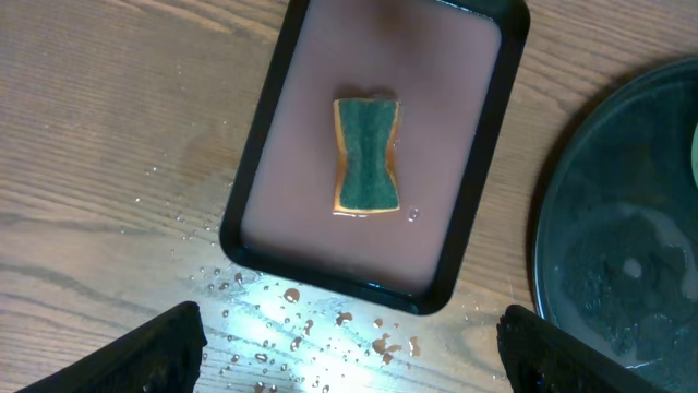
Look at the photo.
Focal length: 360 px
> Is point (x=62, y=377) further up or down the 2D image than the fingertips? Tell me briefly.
Point (x=62, y=377) is further down in the 2D image.
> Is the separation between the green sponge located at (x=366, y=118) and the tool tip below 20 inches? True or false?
true
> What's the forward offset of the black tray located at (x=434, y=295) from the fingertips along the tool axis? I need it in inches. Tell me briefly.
The black tray located at (x=434, y=295): 6.8 inches.
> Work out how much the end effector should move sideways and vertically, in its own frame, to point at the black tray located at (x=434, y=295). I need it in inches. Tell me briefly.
Move the gripper 2.9 inches right and 5.7 inches down.
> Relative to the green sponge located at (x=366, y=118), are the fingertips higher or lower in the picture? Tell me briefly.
The fingertips are lower in the picture.
